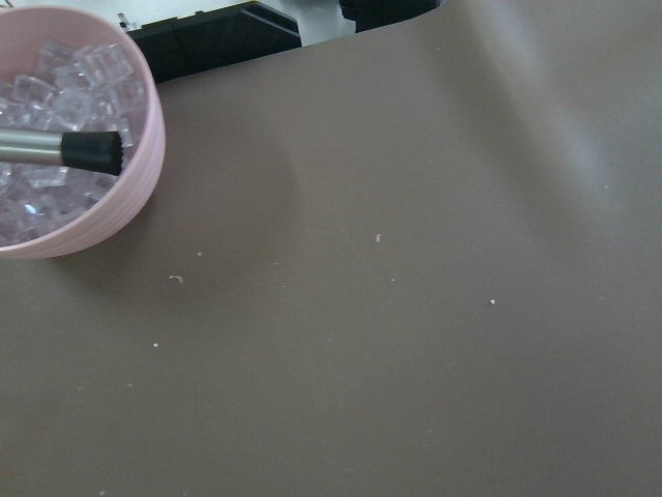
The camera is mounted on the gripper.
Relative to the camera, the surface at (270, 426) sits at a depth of 35.0 cm.
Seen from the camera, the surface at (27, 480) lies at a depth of 34.7 cm.
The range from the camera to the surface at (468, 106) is 42.3 cm.
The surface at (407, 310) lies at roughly 37.0 cm from the camera.
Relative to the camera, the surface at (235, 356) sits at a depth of 36.7 cm.
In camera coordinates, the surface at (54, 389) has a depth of 36.6 cm.
